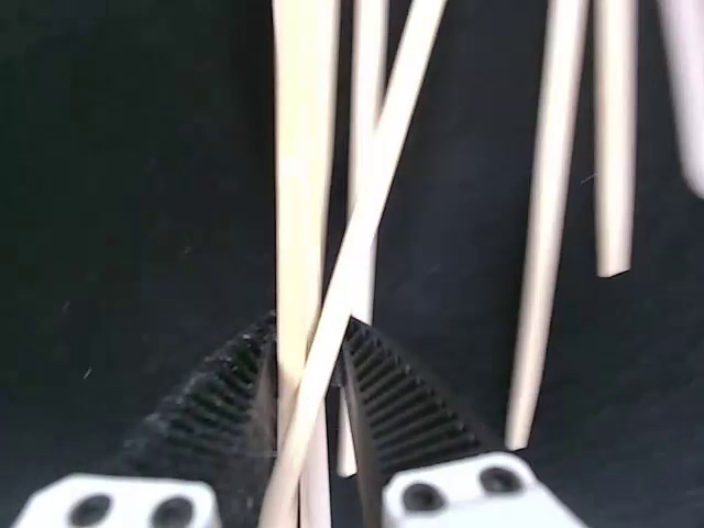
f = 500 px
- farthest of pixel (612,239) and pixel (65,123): pixel (612,239)
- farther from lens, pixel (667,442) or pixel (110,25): pixel (667,442)
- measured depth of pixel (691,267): 16cm
